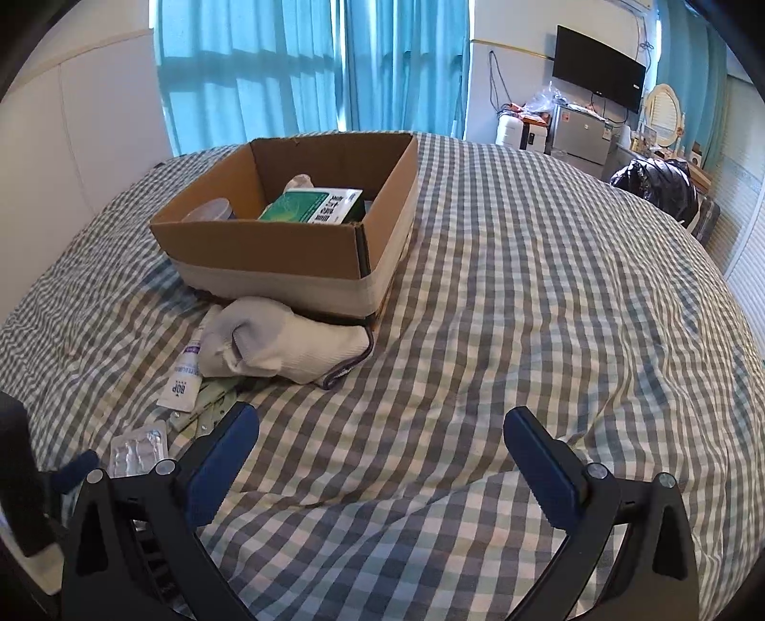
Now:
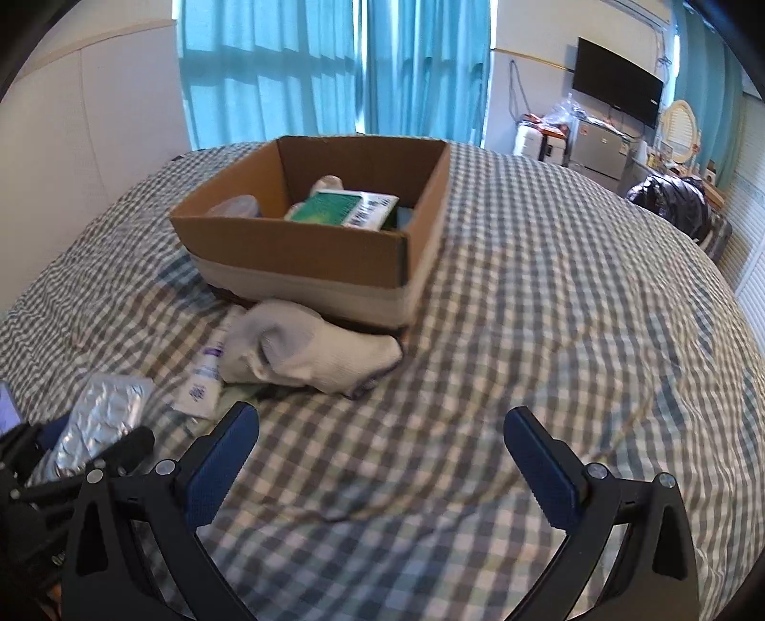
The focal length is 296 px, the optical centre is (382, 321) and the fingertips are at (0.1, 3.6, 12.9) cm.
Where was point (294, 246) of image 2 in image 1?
[263, 245]
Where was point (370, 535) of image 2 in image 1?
[344, 520]
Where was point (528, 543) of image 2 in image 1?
[498, 527]
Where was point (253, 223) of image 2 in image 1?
[224, 225]
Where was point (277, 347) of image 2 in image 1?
[248, 341]
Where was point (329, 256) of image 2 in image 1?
[294, 252]
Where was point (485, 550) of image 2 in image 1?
[453, 533]
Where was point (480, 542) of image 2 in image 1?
[449, 525]
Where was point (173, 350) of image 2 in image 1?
[158, 351]
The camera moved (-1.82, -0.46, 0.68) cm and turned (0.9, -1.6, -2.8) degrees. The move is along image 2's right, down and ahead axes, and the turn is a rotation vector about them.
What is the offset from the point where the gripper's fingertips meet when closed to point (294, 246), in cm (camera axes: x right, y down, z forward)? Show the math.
Match in image 1: (263, 245)
Lens distortion: too large to triangulate
Estimated depth ≈ 19.0 cm
Right of the camera ≈ -6.0 cm
Down from the camera ≈ -5.1 cm
Offset = (right, down, depth) − fingertips = (-6.0, -5.1, 19.0) − (0.1, 3.6, 12.9) = (-6.1, -8.7, 6.1) cm
Between the fingers? no
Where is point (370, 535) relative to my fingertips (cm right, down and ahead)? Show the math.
Match in image 1: (344, 520)
Lens distortion: too large to triangulate
Estimated depth ≈ 14.1 cm
Right of the camera ≈ -0.7 cm
Down from the camera ≈ 12.6 cm
Offset = (right, down, depth) − fingertips = (-0.7, 12.6, 14.1) − (0.1, 3.6, 12.9) = (-0.8, 9.0, 1.2) cm
Between the fingers? no
